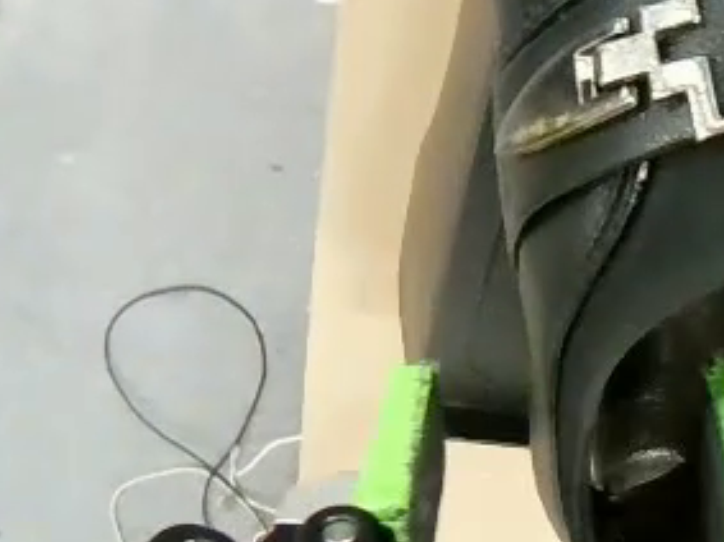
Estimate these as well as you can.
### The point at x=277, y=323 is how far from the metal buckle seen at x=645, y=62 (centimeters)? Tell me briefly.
About 115 cm.

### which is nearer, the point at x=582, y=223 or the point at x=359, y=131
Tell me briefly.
The closer one is the point at x=582, y=223.

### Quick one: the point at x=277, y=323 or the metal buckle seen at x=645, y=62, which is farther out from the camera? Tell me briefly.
My answer is the point at x=277, y=323.

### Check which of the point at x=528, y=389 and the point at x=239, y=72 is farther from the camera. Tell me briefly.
I think the point at x=239, y=72.

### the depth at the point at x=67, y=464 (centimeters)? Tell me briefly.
The point at x=67, y=464 sits about 132 cm away.

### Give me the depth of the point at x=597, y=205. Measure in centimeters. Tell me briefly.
Around 11 cm.

